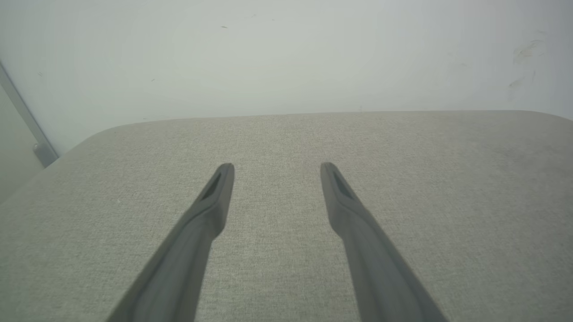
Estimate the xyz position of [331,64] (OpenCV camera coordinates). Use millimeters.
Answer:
(124, -237, 586)

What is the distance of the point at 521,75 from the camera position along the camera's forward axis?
2.018ft

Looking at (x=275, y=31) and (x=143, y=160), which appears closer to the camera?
(x=143, y=160)

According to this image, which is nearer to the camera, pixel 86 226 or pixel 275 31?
pixel 86 226

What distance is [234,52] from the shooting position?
562 millimetres

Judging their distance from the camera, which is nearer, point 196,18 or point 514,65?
point 196,18

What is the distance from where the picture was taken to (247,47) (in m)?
0.556

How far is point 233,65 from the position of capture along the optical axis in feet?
1.901

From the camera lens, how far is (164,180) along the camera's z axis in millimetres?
282

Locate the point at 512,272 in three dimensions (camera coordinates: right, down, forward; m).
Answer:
(0.199, 0.105, 0.179)

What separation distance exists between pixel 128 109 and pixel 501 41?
1.062 metres

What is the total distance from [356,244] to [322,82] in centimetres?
59.3

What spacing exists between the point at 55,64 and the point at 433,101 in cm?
106.9

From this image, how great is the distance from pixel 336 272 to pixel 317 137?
22.3cm

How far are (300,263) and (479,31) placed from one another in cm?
74.0

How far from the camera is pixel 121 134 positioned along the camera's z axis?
16.44 inches

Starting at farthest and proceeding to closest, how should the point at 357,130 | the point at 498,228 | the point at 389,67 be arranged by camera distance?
1. the point at 389,67
2. the point at 357,130
3. the point at 498,228

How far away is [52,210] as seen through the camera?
250 mm

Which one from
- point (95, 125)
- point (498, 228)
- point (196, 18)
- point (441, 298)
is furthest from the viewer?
point (95, 125)

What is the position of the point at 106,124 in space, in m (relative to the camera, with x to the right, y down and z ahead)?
(-0.543, -0.088, 0.660)

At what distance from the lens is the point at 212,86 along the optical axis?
0.608 m

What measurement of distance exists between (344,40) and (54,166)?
25.30 inches

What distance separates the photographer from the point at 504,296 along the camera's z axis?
16.6cm
